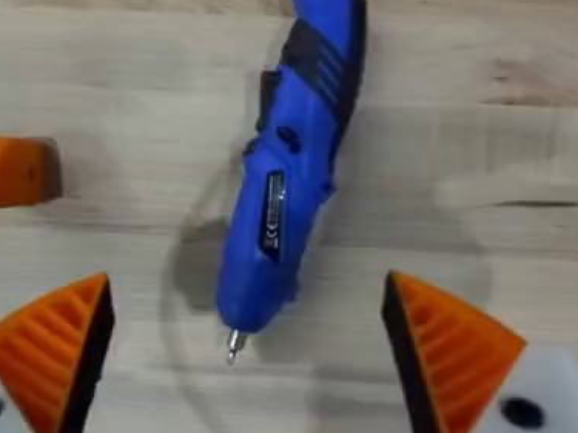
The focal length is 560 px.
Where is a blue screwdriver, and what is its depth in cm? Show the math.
Position in the image: (310, 88)
Endpoints: (244, 166), (332, 186)
Span in the image = √((332 - 244)² + (186 - 166)²) = 90 px
Real span ≈ 5.2 cm
Distance from the camera = focal length × real span / span in the image = 560 × 5.2 / 90 = 32.4 cm
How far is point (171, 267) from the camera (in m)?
0.364
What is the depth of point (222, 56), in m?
0.343
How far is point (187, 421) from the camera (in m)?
0.378
